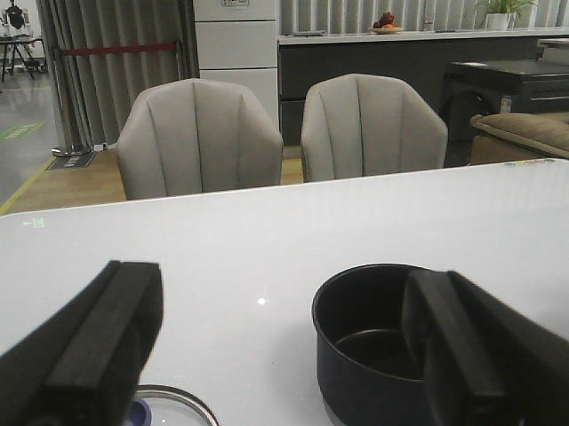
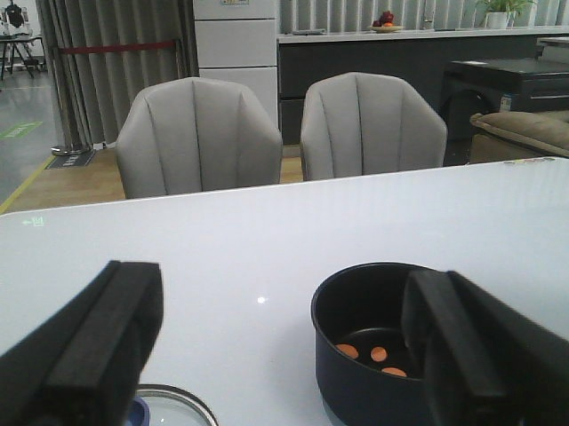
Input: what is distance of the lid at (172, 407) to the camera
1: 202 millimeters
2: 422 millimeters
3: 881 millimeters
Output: 2
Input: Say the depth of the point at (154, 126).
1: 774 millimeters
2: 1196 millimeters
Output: 2
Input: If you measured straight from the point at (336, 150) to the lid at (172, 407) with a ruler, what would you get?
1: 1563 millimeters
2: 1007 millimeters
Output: 2
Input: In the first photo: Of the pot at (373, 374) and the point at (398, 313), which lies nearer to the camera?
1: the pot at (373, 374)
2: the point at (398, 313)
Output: 1
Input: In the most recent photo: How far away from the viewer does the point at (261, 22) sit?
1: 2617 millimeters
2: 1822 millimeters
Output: 1
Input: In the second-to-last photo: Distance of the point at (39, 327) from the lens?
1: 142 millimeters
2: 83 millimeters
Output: 2
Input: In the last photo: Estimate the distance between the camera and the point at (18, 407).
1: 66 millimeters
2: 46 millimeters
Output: 1
